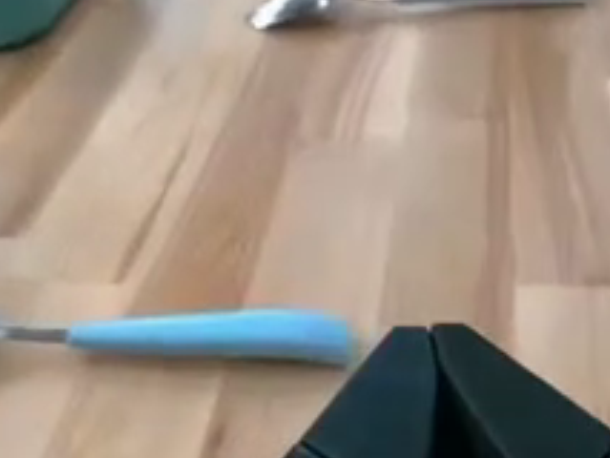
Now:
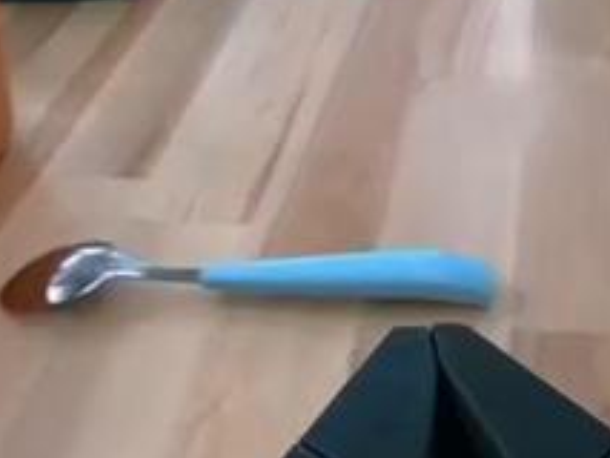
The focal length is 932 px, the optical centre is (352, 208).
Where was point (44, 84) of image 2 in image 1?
out of view
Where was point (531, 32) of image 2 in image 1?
[410, 95]
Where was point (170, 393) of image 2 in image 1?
[29, 455]
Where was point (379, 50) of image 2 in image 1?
[263, 109]
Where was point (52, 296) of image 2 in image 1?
out of view
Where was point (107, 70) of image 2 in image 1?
out of view
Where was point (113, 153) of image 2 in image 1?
out of view
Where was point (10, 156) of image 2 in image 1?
out of view
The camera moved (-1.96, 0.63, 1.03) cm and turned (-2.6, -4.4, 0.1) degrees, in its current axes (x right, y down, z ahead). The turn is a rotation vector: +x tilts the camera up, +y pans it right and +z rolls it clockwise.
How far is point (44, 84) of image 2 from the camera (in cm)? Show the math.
In image 1: out of view, so can't triangulate
Estimated depth ≈ 40.2 cm
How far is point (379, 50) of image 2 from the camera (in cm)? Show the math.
In image 1: (263, 109)
Lens distortion: small
Without the rotation = (263, 109) rotated by (2.6, 4.4, -0.1) degrees = (334, 67)
Shift in x = 334 − 379 = -45 px
Pixels from centre = 334 − 352 = -18 px
Depth = (focal length × move right − pixels from centre × move ahead) ÷ shift = (932 × (-1.96) − (-18) × 1.03) ÷ (-45) = (-1826.72 − (-18.54)) ÷ (-45) = -1808.18 ÷ (-45) = 40.2 cm
